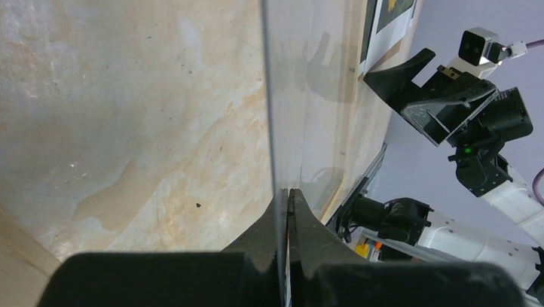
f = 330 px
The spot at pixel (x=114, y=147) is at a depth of 14 centimetres.
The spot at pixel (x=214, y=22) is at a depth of 16 centimetres.
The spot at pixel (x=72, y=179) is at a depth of 12 centimetres.
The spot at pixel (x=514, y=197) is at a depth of 49 centimetres.
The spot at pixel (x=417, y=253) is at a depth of 66 centimetres.
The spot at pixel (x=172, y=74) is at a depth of 15 centimetres.
